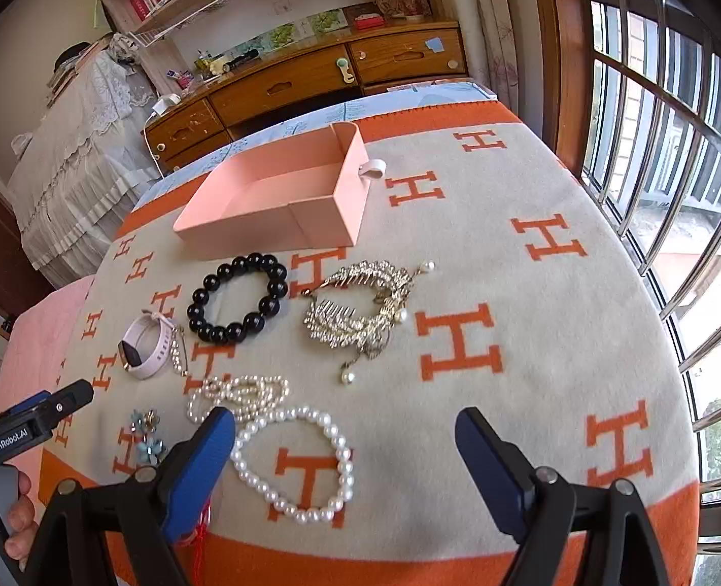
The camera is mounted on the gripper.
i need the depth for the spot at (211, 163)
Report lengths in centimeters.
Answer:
Around 46.4 cm.
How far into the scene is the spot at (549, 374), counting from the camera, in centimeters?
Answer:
14.5 cm.
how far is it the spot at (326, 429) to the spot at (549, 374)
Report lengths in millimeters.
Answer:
About 128 mm apart.
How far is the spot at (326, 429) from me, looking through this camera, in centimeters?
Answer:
It's roughly 15.7 cm from the lens.
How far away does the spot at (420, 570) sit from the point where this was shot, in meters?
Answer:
The camera is 0.103 m from the spot at (420, 570).
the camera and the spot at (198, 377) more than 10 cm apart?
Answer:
Yes
